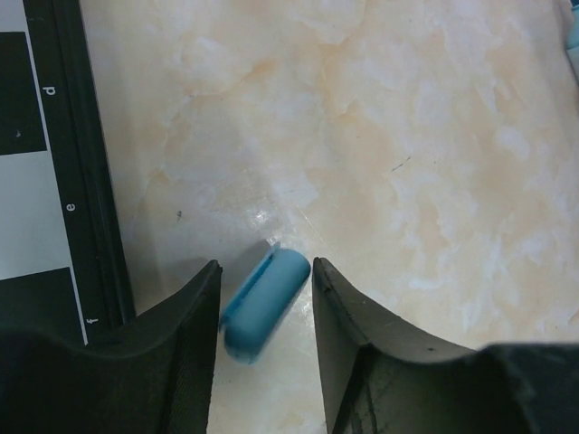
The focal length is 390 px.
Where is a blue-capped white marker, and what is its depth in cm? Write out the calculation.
Position in the image: (269, 289)
Endpoints: (238, 288), (282, 315)
Size in the image = √((282 − 238)² + (315 − 288)²) = 52 px
Actual size ≈ 1.9 cm
Depth = focal length × actual size ÷ size in the image = 390 × 1.9 ÷ 52 = 14.2 cm
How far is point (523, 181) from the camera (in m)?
0.209
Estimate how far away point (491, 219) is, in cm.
20.2
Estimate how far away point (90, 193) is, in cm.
12.1
